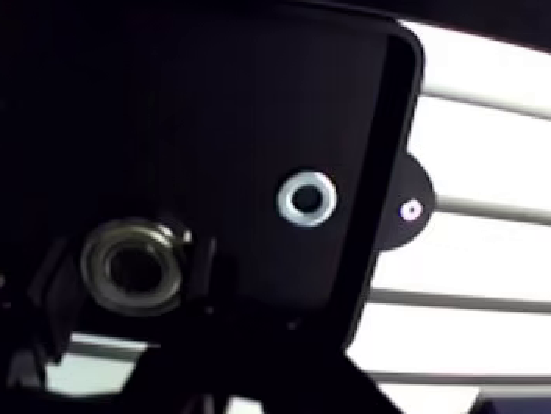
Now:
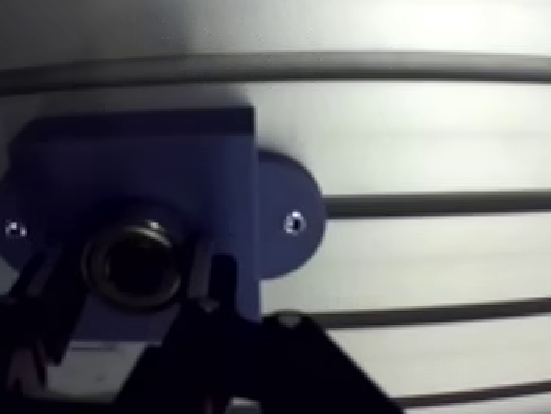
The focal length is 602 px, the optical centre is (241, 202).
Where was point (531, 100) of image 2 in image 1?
out of view
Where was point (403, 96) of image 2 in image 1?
out of view
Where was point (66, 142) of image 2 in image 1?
out of view
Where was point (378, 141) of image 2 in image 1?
out of view
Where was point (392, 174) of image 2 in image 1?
out of view
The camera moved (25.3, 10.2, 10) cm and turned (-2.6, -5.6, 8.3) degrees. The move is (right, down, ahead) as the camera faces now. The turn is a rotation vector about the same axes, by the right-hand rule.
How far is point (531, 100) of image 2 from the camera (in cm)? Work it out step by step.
Same point in image 1: out of view, so can't triangulate
Depth ~ 18.6 cm
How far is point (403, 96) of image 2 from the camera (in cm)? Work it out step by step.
Same point in image 1: out of view, so can't triangulate
Depth ~ 18.7 cm
